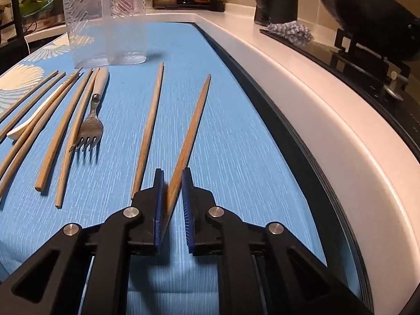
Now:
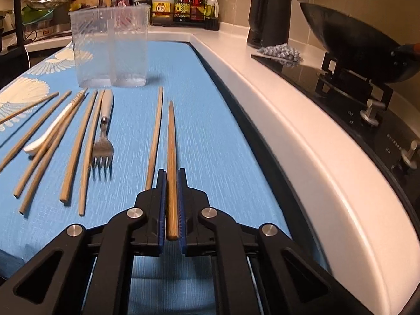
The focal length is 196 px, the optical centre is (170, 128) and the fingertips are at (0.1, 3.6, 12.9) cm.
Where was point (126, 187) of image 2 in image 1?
[114, 173]
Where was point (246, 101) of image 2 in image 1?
[259, 72]
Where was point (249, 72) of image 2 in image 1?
[259, 43]
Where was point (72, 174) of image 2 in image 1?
[52, 158]
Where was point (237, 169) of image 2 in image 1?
[251, 148]
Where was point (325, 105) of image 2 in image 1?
[345, 76]
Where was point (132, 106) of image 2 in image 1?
[129, 83]
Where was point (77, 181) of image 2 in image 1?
[58, 166]
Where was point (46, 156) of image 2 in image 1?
[28, 140]
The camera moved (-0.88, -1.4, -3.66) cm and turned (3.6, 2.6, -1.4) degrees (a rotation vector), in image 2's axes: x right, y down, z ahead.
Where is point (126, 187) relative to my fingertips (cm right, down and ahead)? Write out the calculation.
In image 1: (114, 173)
Lens distortion: small
Corrected for the turn = (114, 173) rotated by (-3.6, -2.6, 1.4) degrees = (102, 185)
Disparity in x = 102 - 126 = -24 px
Pixels from centre = 102 - 170 = -68 px
Depth = (focal length * move right - pixels from centre * move ahead) / disparity = (196 * (-0.88) - (-68) * (-3.66)) / (-24) = (-172.48 - 248.88) / (-24) = -421.36 / (-24) = 17.6 cm
Right of the camera ~ -4.1 cm
Down from the camera ~ 5.6 cm
From the fingertips = (right, down, depth) - fingertips = (-4.1, 5.6, 17.6) - (0.1, 3.6, 12.9) = (-4.2, 2.0, 4.7) cm
Is that point where the fingertips would close? no
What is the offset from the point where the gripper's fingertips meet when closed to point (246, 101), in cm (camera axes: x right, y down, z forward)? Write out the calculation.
In image 1: (259, 72)
Lens distortion: too large to triangulate
Estimated depth ~ 26.0 cm
Right of the camera ~ 10.8 cm
Down from the camera ~ -3.8 cm
From the fingertips = (right, down, depth) - fingertips = (10.8, -3.8, 26.0) - (0.1, 3.6, 12.9) = (10.7, -7.4, 13.1) cm
Is that point where the fingertips would close? no
